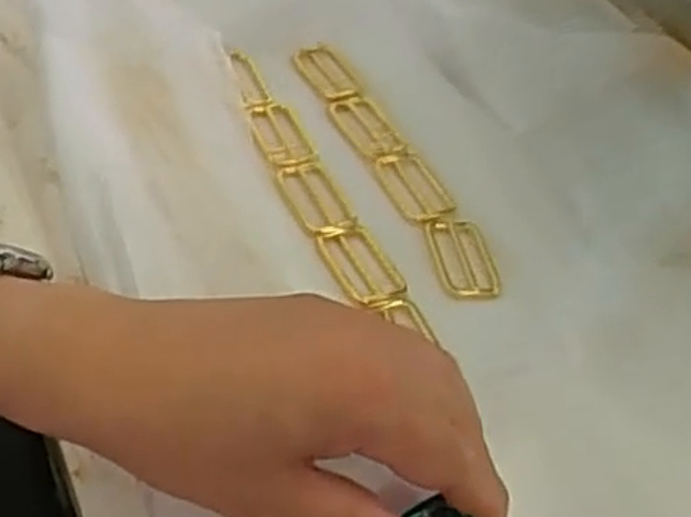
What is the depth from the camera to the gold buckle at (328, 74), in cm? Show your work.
Edge pixels: (304, 48), (349, 98)
Actual span across the line of sight ≈ 4.2 cm
Span in the image = √((349 − 304)² + (98 − 48)²) = 67 px
Focal length ≈ 940 px
Distance = focal length × actual span ÷ span in the image = 940 × 4.2 ÷ 67 = 58.9 cm
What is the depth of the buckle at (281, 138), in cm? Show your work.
Edge pixels: (260, 104), (296, 164)
Actual span across the line of sight ≈ 4.1 cm
Span in the image = √((296 − 260)² + (164 − 104)²) = 70 px
Distance = focal length × actual span ÷ span in the image = 940 × 4.1 ÷ 70 = 55.1 cm
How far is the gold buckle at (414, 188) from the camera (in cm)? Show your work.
Edge pixels: (387, 154), (434, 219)
Actual span across the line of sight ≈ 4.5 cm
Span in the image = √((434 − 387)² + (219 − 154)²) = 80 px
Distance = focal length × actual span ÷ span in the image = 940 × 4.5 ÷ 80 = 52.9 cm
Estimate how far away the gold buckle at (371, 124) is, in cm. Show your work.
Edge pixels: (326, 103), (406, 151)
Actual span across the line of sight ≈ 5.5 cm
Span in the image = √((406 − 326)² + (151 − 103)²) = 93 px
Distance = focal length × actual span ÷ span in the image = 940 × 5.5 ÷ 93 = 55.6 cm
